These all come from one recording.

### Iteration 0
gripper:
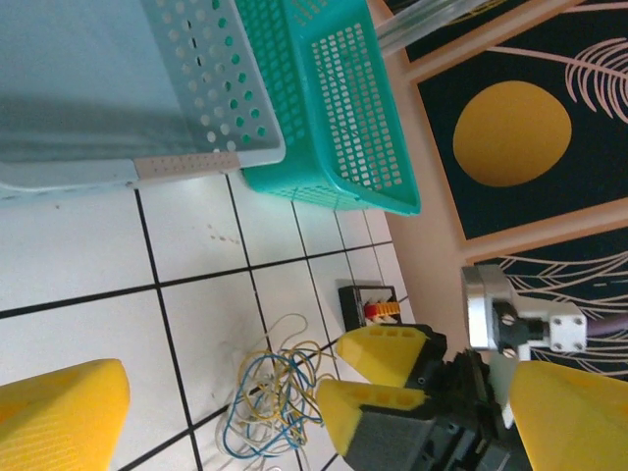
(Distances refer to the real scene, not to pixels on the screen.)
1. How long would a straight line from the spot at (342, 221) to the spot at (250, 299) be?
approximately 23.5 cm
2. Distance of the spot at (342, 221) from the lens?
approximately 54.5 cm

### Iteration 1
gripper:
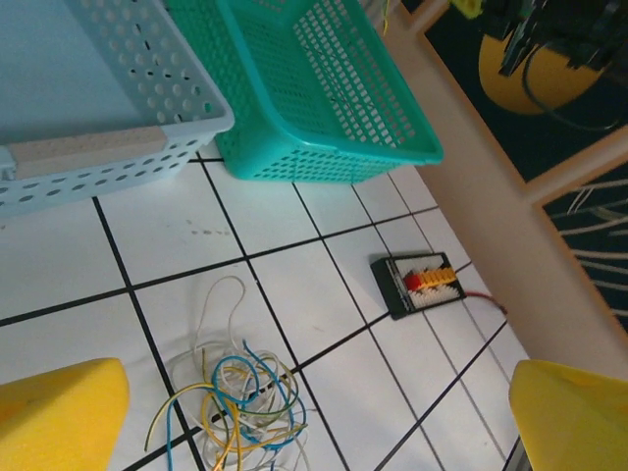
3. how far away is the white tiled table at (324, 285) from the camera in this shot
approximately 37.3 cm

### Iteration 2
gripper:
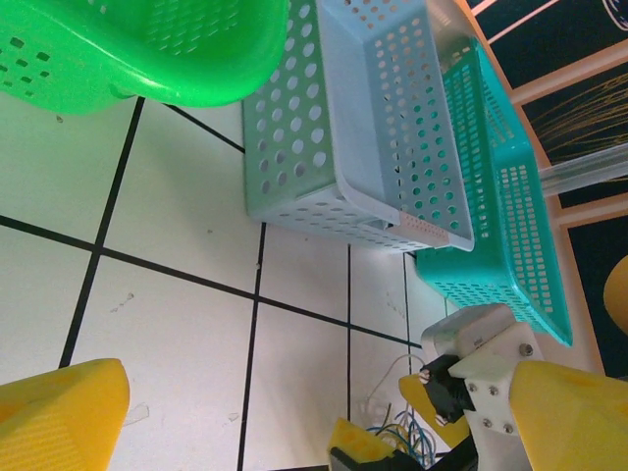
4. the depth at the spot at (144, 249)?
approximately 20.0 cm
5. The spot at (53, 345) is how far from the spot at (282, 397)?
approximately 13.6 cm

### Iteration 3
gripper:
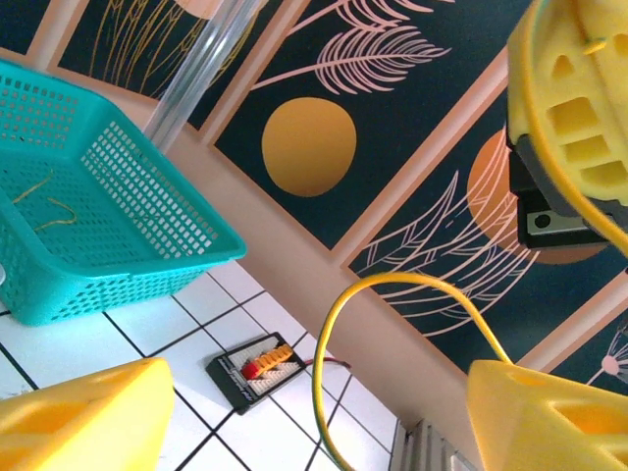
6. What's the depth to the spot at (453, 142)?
approximately 62.2 cm

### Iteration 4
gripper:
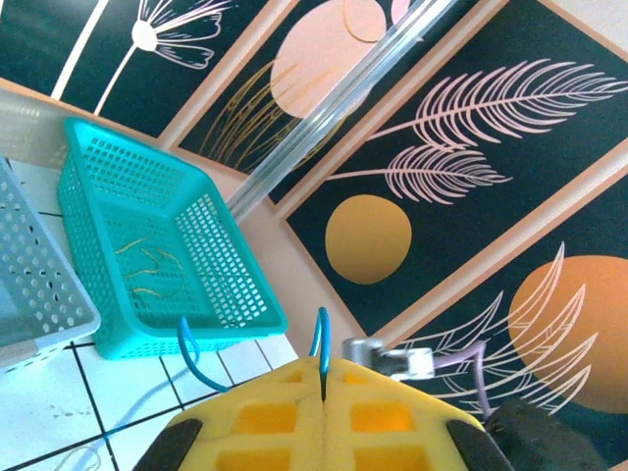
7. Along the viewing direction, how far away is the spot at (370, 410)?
approximately 7.1 cm
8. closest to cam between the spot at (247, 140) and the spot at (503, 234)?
the spot at (503, 234)
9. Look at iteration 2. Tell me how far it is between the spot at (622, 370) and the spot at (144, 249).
approximately 75.6 cm

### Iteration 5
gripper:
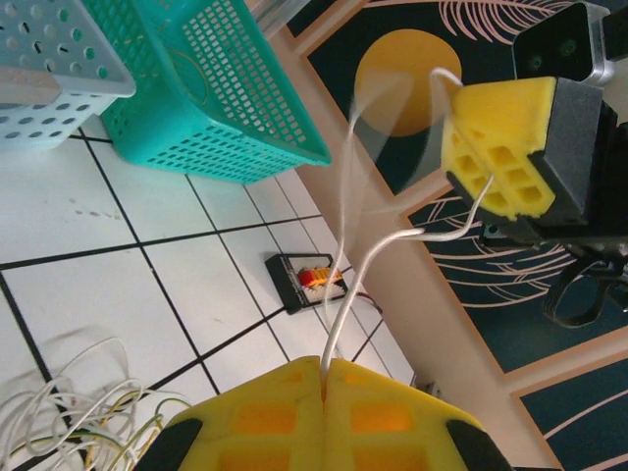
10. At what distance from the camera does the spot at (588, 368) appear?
approximately 59.6 cm
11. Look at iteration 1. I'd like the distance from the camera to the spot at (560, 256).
approximately 57.9 cm
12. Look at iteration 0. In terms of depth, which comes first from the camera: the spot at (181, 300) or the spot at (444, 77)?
the spot at (181, 300)
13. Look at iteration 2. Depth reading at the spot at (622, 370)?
approximately 62.4 cm
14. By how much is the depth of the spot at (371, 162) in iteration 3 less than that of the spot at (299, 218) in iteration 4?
17.5 cm
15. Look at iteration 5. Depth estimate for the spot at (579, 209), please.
approximately 15.9 cm
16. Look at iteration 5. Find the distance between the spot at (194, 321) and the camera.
approximately 30.6 cm
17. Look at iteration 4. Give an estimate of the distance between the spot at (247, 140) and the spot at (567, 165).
approximately 56.4 cm
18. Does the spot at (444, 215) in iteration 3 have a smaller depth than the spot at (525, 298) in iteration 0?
nope
